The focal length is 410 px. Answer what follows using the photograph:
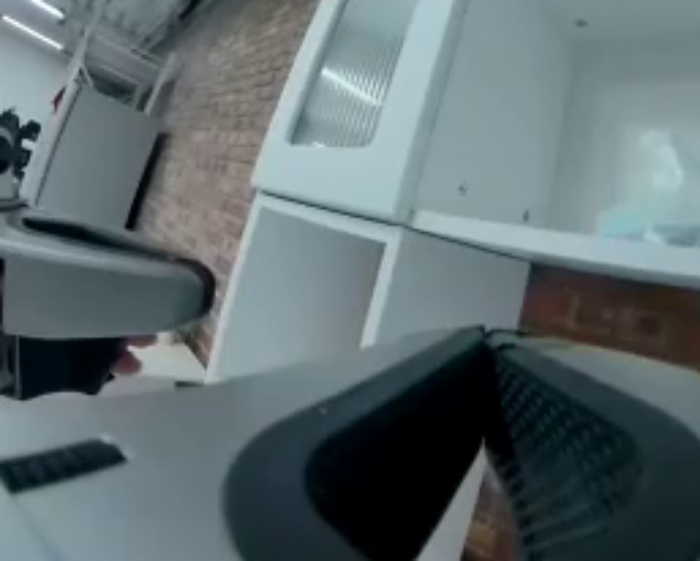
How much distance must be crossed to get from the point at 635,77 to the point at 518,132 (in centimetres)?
19.2

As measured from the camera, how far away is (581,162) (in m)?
0.45

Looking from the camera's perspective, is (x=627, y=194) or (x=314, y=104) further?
(x=314, y=104)

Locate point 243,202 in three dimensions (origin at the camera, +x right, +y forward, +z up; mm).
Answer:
(-347, 1365, 235)

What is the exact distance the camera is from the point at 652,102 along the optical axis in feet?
1.22

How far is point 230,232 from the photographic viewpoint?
4.582 feet

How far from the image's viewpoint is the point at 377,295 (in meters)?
0.35

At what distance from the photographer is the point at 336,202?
0.40 m

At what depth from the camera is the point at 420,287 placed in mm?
366

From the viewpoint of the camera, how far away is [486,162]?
380mm

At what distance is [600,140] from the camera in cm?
42.8

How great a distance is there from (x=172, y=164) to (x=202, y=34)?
111.3 cm

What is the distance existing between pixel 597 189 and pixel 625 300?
152 mm

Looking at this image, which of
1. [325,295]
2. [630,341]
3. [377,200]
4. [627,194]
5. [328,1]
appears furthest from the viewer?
[325,295]

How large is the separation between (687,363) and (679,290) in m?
0.09

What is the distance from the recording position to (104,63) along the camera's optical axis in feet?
9.20

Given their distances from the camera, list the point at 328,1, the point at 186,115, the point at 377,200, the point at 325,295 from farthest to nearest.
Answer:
the point at 186,115 > the point at 325,295 > the point at 328,1 > the point at 377,200

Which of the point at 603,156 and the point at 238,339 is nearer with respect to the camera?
the point at 603,156

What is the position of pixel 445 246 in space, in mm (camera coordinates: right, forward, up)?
(85, 374, 29)

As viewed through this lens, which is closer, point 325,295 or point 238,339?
point 238,339

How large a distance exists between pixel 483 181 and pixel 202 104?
2.01 metres

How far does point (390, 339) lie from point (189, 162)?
185.4 centimetres

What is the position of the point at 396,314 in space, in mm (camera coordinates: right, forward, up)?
(37, 356, -29)
